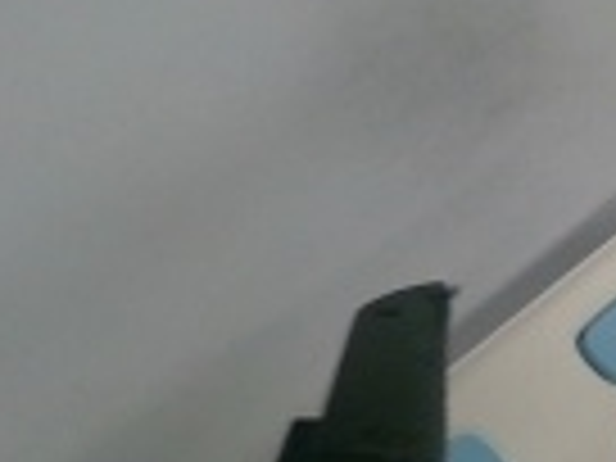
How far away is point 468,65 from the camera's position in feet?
0.753

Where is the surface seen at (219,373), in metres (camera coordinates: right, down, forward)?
(-0.016, 0.027, 0.192)

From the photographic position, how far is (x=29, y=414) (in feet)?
0.617

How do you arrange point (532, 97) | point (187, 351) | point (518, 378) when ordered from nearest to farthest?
point (518, 378) → point (187, 351) → point (532, 97)

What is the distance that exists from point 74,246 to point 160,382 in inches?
1.35

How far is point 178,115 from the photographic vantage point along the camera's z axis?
0.221 metres

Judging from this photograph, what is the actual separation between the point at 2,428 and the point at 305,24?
4.36 inches

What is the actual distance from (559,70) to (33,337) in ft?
0.424

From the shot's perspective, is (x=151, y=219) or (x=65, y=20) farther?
(x=65, y=20)

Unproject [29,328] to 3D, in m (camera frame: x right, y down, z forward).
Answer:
(-0.052, 0.019, 0.197)

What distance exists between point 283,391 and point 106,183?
5.9 cm

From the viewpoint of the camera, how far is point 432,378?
0.284ft

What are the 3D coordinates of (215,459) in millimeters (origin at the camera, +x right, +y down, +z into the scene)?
(-16, 42, 183)

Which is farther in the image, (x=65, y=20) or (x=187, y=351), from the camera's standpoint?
(x=65, y=20)

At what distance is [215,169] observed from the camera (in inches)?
8.46

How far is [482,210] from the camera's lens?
21.0 centimetres

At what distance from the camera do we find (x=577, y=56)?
0.231 m

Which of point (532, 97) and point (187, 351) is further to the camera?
point (532, 97)

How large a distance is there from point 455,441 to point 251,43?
0.374 ft

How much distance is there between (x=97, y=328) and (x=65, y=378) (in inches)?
0.44

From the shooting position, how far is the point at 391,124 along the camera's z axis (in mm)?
221

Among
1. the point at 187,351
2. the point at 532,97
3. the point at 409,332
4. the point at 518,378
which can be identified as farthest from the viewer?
the point at 532,97

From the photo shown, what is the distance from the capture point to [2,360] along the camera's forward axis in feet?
0.635
